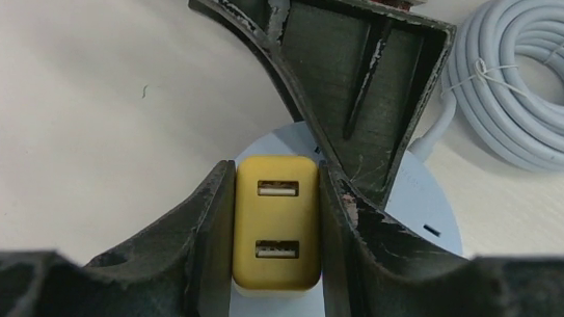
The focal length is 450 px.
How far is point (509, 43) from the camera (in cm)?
24.9
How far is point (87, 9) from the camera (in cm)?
32.6
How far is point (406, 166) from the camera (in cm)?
19.7
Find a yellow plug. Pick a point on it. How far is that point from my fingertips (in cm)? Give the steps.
Where the fingertips would meet: at (278, 170), depth: about 14.9 cm
Yellow plug: at (275, 265), depth: about 12.8 cm
Ahead = object depth - fingertip depth = 12.8 - 14.9 = -2.1 cm
Right of the fingertips: about -0.1 cm
Down from the fingertips: about 2.5 cm
Distance = sqrt(ahead^2 + right^2 + down^2) = sqrt((-2.1)^2 + (-0.1)^2 + 2.5^2) = 3.3 cm
